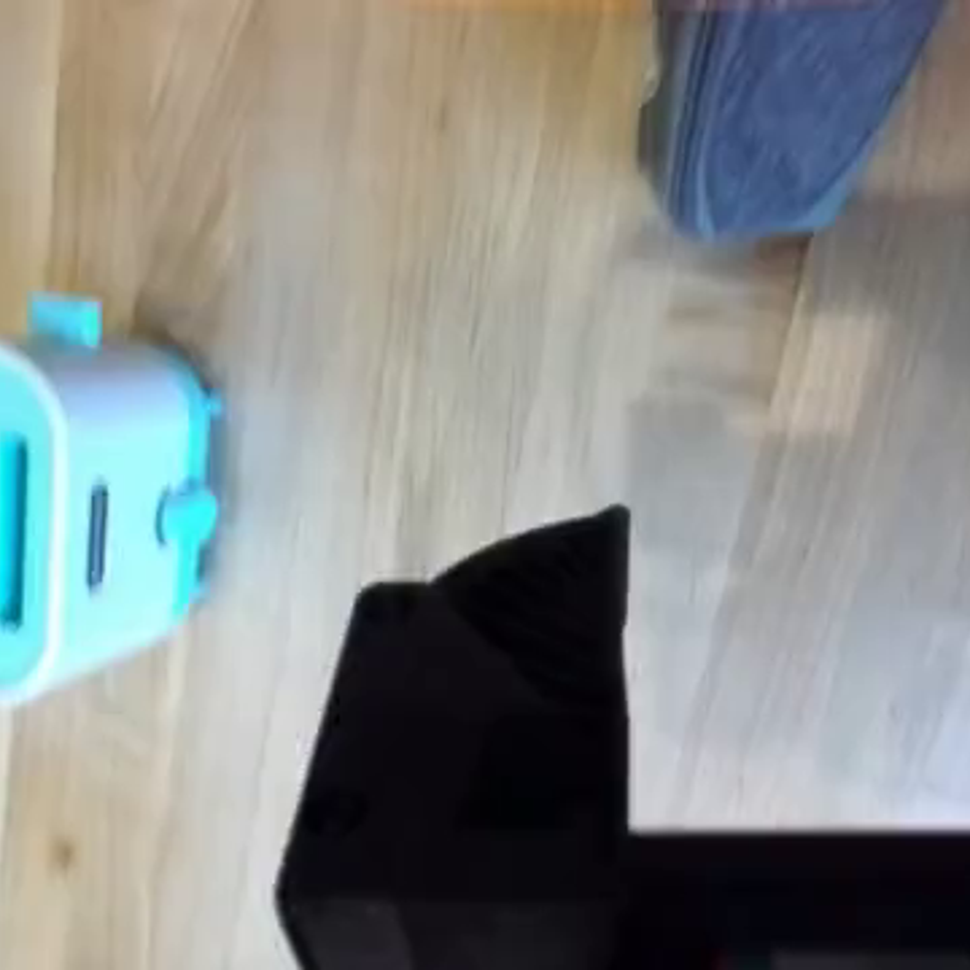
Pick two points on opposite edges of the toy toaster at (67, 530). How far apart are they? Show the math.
Physical span ~ 14.2 cm
Endpoints: (67, 297), (67, 680)
Apparent span = 680 - 297 = 383 px
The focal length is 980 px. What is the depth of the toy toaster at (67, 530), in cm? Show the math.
Depth = focal length * physical span / apparent span = 980 * 14.2 / 383 = 36.3 cm
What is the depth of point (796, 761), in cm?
38.7
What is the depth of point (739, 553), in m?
0.378
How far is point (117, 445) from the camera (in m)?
0.356
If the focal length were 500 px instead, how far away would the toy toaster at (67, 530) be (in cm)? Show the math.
Depth = focal length * physical span / apparent span = 500 * 14.2 / 383 = 18.5 cm
